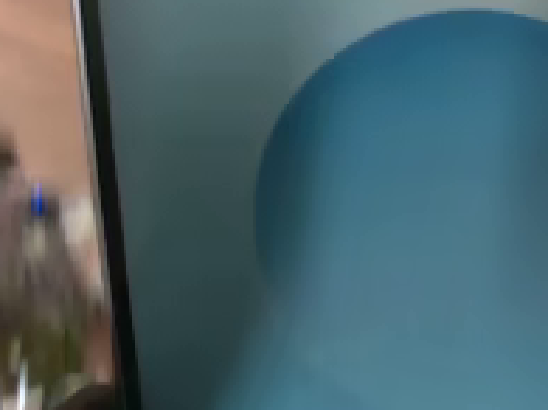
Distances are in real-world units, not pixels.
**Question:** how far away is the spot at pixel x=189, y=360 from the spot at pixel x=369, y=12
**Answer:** The distance is about 0.040 meters.

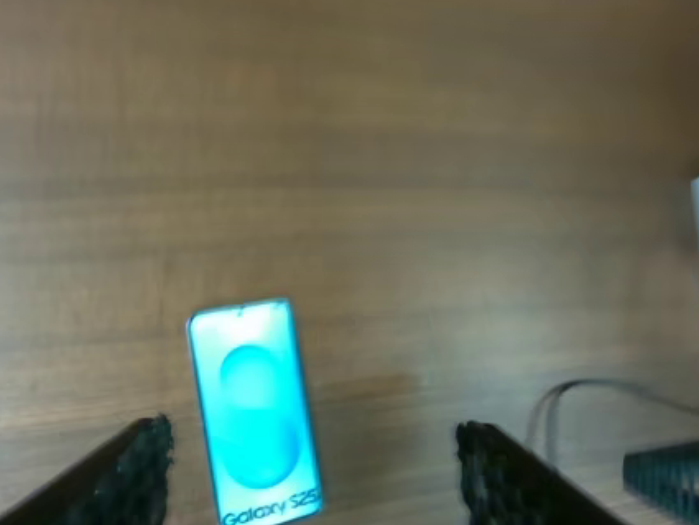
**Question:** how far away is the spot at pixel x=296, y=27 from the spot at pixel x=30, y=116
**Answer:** The distance is about 0.201 meters.

